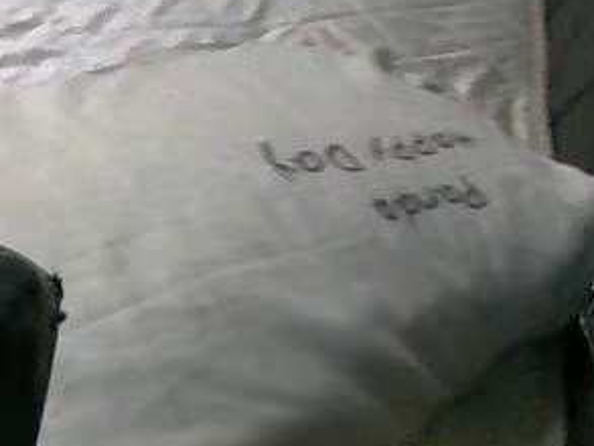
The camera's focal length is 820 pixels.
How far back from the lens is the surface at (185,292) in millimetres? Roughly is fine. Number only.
342
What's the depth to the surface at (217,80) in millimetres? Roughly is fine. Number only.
477
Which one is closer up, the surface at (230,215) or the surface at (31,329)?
surface at (31,329)
